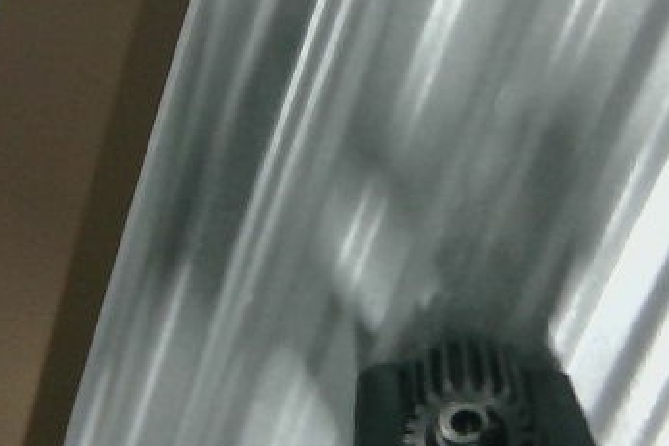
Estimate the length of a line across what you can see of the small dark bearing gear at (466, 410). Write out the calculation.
Actual size ≈ 1.9 cm
Endpoints: (414, 409), (529, 413)
Size in the image = √((529 − 414)² + (413 − 409)²) = 115 px
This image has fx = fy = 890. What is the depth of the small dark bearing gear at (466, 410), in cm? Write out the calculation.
Distance = focal length × actual size ÷ size in the image = 890 × 1.9 ÷ 115 = 14.7 cm
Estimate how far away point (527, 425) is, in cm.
14.5
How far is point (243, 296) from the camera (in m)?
0.15
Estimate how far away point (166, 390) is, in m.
0.15
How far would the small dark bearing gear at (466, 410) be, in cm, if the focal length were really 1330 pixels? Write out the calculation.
Distance = focal length × actual size ÷ size in the image = 1330 × 1.9 ÷ 115 = 22.0 cm
